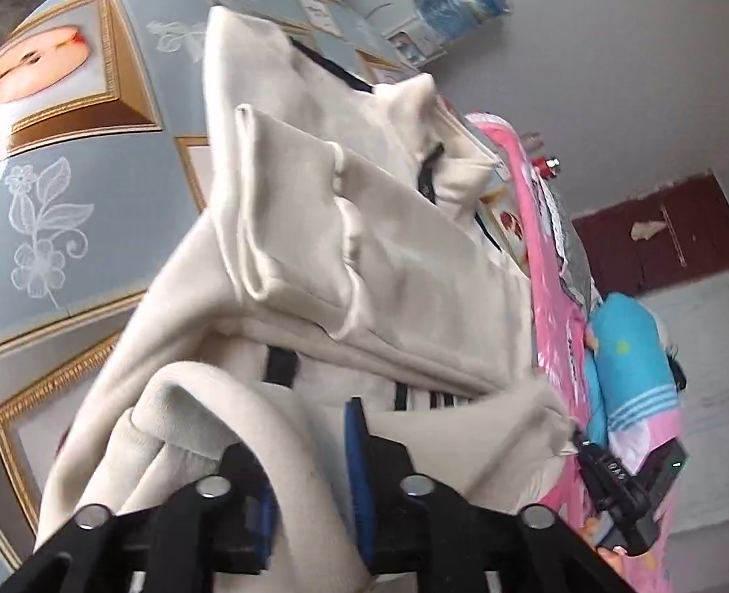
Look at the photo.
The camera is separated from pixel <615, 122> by 2.116 m.
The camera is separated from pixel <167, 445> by 0.103 m.
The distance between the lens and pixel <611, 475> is 0.332 m.
